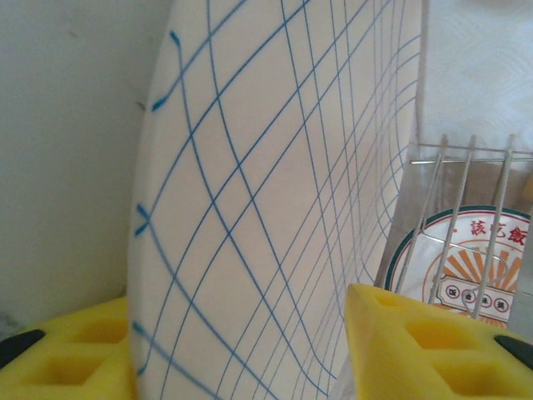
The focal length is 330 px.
(1) Is the pale grid-patterned plate at x=278, y=122 within a radius of 13 cm around the gripper fingertips? (yes/no)
Solution: Yes.
